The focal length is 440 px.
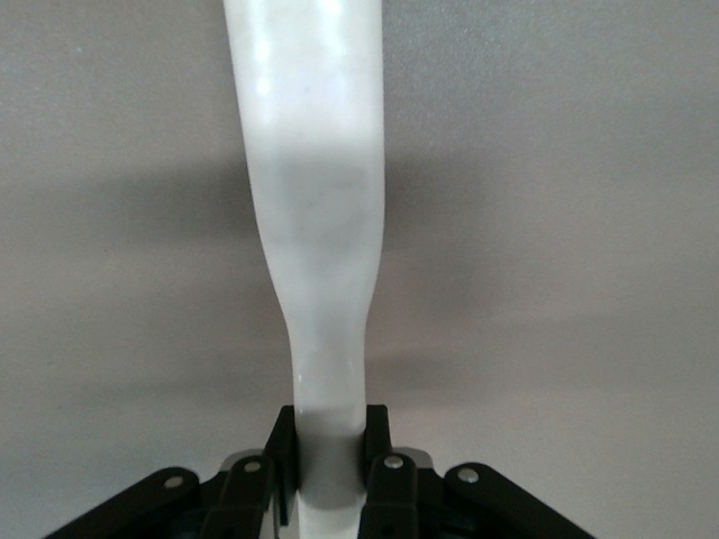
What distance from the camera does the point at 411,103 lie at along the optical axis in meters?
0.153

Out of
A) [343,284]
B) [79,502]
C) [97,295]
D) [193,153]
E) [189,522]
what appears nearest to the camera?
[189,522]

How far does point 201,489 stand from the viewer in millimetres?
113

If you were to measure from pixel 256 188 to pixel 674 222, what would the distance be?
6.13 inches

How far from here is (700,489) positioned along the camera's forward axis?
21.1 cm

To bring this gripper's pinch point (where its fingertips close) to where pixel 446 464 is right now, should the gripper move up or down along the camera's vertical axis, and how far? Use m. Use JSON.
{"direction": "down", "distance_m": 0.035}

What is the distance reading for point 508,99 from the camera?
0.498 ft

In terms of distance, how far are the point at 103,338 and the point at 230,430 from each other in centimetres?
7.2

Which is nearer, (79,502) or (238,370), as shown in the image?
(238,370)

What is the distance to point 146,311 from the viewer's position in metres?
0.187

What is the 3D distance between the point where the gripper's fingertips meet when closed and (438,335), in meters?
0.058

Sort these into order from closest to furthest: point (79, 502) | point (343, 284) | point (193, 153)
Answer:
point (343, 284)
point (193, 153)
point (79, 502)

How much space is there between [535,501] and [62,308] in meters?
0.196

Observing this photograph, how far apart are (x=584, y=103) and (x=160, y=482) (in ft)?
0.576

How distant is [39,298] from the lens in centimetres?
18.7

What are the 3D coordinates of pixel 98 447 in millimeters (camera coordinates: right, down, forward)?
(-132, 88, 216)

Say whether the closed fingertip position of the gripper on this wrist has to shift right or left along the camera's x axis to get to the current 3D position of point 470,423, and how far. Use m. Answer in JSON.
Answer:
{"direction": "right", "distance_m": 0.061}

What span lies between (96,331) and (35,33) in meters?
0.117

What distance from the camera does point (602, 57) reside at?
0.146 m

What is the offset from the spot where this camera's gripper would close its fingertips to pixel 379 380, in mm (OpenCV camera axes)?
(18, -11, 31)

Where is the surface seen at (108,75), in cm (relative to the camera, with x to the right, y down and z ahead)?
(-9.1, -7.0, 15.4)

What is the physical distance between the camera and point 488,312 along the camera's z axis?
181 millimetres

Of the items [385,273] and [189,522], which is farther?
[385,273]

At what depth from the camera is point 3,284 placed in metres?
0.185

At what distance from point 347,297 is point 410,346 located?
0.061 meters

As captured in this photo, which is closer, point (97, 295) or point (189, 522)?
point (189, 522)

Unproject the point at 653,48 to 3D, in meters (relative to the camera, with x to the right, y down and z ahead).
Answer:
(0.098, -0.075, 0.144)
